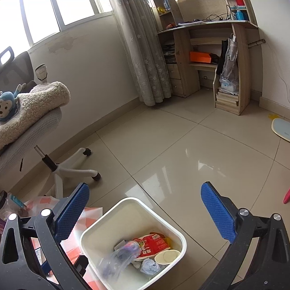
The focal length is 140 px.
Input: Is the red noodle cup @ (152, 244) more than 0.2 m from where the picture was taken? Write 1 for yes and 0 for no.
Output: 1
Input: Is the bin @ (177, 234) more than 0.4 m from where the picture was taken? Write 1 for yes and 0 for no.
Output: 0
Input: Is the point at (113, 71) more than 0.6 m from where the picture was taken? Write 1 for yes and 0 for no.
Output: 1
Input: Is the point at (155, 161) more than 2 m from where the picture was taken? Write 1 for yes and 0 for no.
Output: 0
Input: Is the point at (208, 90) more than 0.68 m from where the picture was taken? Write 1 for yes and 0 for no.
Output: 1
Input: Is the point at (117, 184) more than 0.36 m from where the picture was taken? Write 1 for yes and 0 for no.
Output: 1
